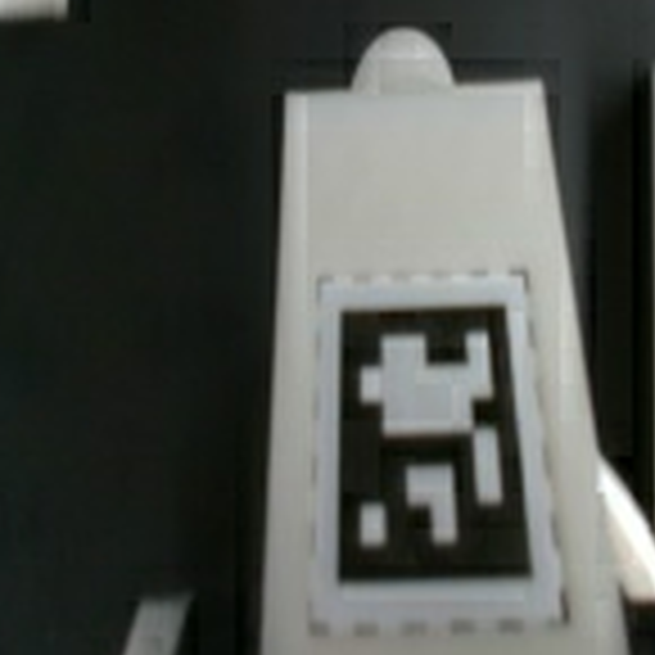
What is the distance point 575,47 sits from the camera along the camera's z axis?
0.602 ft

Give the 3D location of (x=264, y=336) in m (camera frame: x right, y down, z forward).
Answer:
(-0.016, 0.001, 0.184)

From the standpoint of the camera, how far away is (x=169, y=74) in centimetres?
18.4

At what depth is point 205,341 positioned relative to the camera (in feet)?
0.604

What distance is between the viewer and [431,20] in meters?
0.184

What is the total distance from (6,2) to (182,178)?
45 mm

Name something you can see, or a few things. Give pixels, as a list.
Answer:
- leg (426,223)

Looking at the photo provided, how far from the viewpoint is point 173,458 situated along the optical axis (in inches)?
7.26

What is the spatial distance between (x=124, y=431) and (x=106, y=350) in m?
0.012

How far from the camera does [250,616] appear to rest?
0.184 metres

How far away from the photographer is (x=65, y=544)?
0.605 ft

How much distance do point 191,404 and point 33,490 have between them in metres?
0.040

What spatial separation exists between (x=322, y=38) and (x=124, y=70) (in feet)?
0.165

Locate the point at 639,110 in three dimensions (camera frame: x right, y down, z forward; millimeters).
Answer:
(83, -33, 184)

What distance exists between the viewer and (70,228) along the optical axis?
18.4cm
